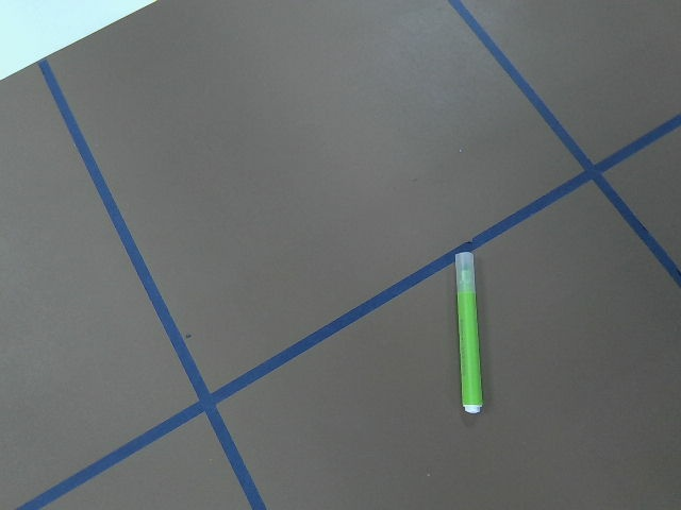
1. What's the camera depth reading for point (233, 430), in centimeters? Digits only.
41.5
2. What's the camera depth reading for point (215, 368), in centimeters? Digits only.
42.9
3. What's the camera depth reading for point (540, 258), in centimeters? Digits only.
44.0
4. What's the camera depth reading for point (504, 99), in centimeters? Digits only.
48.2
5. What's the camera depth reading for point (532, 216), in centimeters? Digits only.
45.0
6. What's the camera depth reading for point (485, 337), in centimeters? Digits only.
42.4
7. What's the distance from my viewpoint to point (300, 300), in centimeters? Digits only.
44.1
